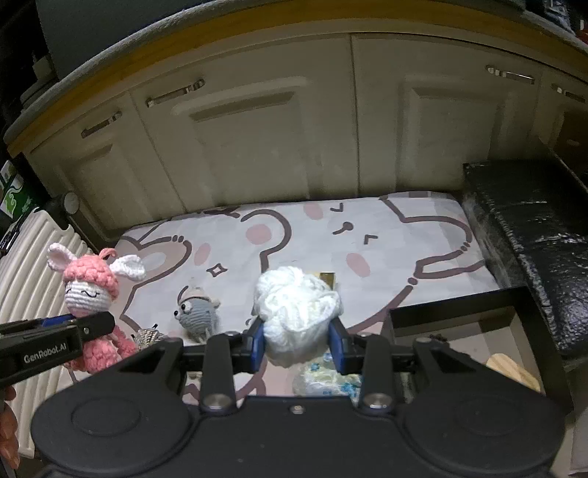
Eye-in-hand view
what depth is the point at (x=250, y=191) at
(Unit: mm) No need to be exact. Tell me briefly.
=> About 501 millimetres from the camera.
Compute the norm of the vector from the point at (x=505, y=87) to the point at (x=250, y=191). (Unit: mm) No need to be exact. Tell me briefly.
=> About 508 millimetres, straight-line.
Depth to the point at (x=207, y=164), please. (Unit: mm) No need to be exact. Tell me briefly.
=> The point at (x=207, y=164) sits about 453 millimetres away.
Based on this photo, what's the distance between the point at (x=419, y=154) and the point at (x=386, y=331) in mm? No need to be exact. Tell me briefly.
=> Roughly 321 millimetres.
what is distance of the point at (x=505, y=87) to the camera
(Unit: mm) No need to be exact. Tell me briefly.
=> The camera is 292 millimetres from the point at (x=505, y=87).
